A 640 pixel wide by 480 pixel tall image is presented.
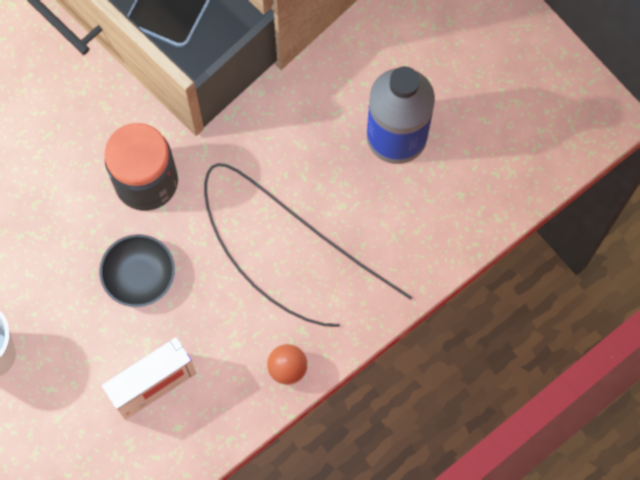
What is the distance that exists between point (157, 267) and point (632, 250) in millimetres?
916

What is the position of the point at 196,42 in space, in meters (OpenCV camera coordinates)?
(-0.139, -0.222, 1.679)

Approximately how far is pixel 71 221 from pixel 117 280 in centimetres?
8.6

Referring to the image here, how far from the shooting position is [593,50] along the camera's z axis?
1.68 m

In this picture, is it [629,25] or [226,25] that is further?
[226,25]

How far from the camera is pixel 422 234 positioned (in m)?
1.62

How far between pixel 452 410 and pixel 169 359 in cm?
77.0

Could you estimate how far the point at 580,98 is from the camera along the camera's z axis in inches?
65.69

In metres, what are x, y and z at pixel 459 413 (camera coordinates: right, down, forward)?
(0.204, 0.254, 2.186)

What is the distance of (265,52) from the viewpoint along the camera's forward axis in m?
1.63

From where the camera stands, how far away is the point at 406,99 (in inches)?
59.74

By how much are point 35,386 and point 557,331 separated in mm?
918

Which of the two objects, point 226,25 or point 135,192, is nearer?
point 135,192

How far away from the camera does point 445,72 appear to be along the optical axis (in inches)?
66.05

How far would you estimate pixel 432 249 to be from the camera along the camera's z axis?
161.9 cm

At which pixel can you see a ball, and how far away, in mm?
(287, 364), 1540 mm

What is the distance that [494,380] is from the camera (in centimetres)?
220.0

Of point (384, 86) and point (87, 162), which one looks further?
point (87, 162)

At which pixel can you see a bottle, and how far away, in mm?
[399, 115], 1530 mm
